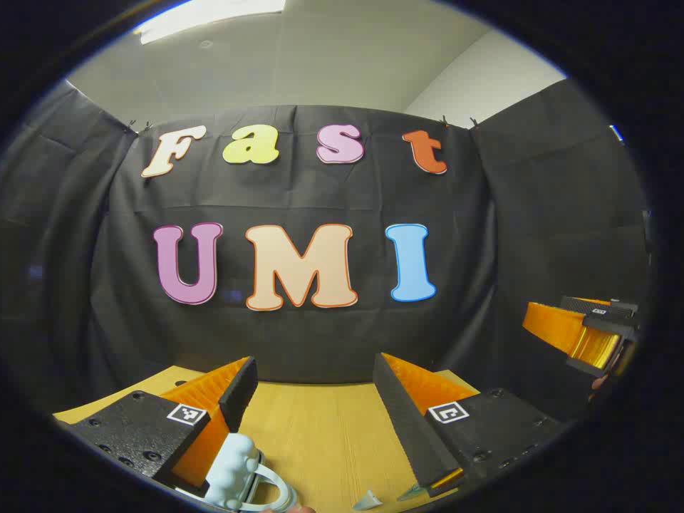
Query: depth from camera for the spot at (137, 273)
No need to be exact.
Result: 589 millimeters.
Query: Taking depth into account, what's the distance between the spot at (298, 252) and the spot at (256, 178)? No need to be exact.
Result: 324 millimeters.
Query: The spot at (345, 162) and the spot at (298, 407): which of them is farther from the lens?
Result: The spot at (345, 162).
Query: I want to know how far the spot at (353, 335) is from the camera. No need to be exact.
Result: 678 millimeters.
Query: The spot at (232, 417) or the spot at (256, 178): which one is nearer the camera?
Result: The spot at (232, 417).
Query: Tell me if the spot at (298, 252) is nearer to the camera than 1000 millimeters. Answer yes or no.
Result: Yes.
